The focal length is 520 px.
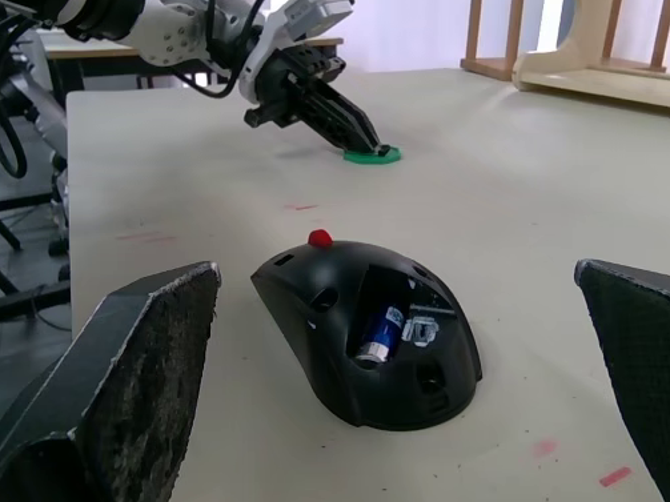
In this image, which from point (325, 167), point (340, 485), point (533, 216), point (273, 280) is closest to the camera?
point (340, 485)

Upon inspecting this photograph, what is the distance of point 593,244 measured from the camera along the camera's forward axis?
29.1 cm

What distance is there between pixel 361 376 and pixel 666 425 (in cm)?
10.0

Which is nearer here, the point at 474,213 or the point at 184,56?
the point at 474,213

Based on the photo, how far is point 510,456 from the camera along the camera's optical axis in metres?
0.159

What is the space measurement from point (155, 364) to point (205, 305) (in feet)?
0.070

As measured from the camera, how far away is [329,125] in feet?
1.395

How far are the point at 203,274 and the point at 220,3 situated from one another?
0.386 m

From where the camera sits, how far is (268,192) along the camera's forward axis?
0.365 m

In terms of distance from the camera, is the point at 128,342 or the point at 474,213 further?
the point at 474,213

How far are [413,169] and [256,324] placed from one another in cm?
23.1

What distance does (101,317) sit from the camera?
7.0cm

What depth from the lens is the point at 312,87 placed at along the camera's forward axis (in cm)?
41.6

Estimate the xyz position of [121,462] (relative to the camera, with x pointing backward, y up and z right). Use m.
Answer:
(-0.063, -0.025, -0.025)

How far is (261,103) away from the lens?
43.0 cm

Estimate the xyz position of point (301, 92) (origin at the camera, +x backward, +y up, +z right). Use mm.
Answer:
(-415, 125, -26)

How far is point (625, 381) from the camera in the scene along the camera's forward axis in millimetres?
87

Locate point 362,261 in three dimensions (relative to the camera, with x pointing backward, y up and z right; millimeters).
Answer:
(-196, -4, 11)

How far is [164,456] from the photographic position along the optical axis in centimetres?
7.4

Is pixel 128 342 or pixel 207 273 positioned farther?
pixel 207 273

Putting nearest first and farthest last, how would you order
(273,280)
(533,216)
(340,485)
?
(340,485) → (273,280) → (533,216)

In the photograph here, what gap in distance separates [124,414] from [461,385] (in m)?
0.130

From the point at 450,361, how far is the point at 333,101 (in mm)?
294
